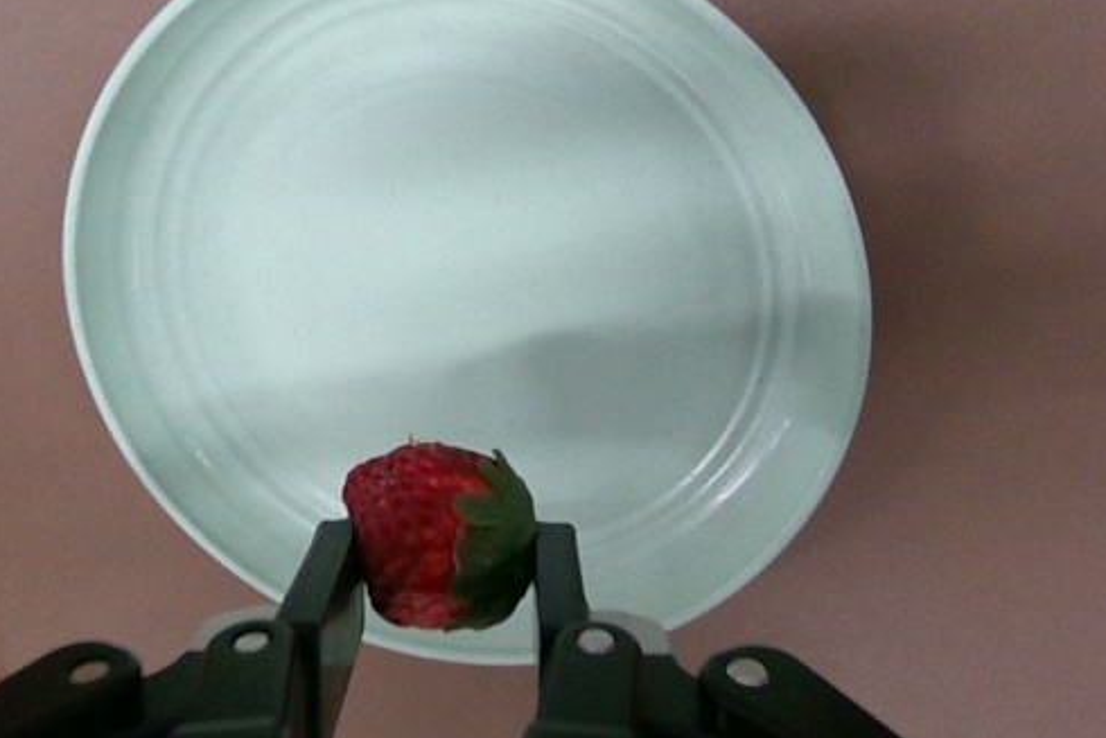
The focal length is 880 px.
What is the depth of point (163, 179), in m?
0.225
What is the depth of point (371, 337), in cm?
23.9
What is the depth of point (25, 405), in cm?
27.2
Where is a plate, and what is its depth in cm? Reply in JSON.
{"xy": [224, 143], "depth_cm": 22.5}
